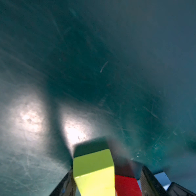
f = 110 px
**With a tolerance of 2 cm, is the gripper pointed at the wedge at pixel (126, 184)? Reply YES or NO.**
NO

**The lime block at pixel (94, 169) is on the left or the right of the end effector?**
From what I can see, left.

